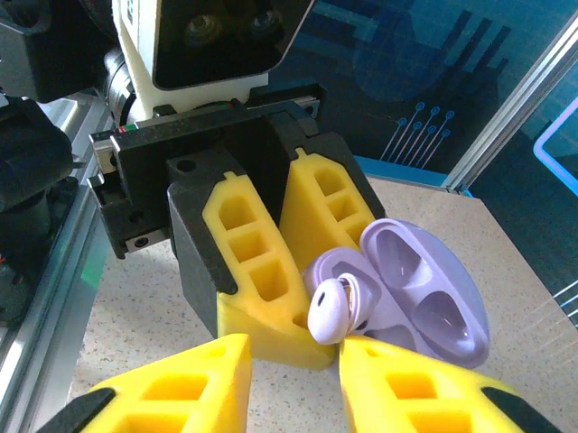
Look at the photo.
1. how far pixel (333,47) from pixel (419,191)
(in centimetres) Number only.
32.6
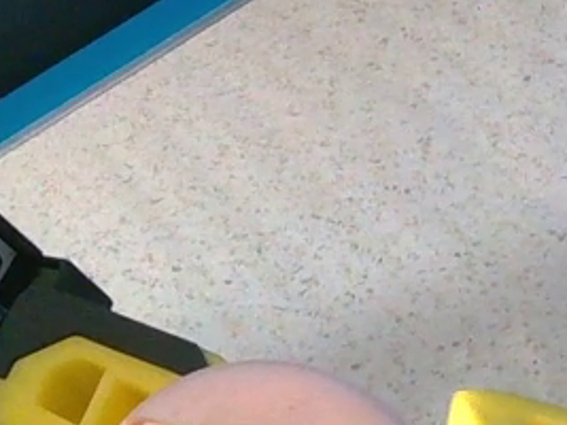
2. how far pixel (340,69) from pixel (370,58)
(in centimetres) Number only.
2.1
